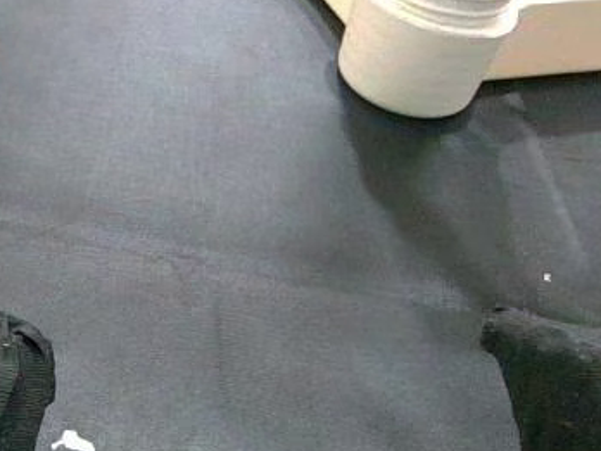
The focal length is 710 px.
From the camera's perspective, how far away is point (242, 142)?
0.250m

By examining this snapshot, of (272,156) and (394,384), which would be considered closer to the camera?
(394,384)

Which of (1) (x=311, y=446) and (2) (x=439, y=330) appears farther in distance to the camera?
(2) (x=439, y=330)

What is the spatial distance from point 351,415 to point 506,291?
0.078 m

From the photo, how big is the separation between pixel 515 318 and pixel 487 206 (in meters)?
0.164

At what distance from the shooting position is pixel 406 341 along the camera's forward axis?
0.666ft

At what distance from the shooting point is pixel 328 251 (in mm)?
220

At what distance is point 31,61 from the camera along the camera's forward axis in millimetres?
246

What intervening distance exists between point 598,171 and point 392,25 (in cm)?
10.4

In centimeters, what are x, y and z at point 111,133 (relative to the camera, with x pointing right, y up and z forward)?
(-6.3, 3.0, 23.1)

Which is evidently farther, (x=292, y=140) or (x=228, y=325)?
(x=292, y=140)

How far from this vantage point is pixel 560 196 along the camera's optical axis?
279mm

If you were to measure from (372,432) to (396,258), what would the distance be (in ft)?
0.214

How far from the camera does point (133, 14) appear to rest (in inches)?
11.42

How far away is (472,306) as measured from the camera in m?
0.222

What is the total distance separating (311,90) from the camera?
28.8 cm

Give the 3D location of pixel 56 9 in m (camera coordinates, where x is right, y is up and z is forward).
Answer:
(-0.097, 0.085, 0.275)
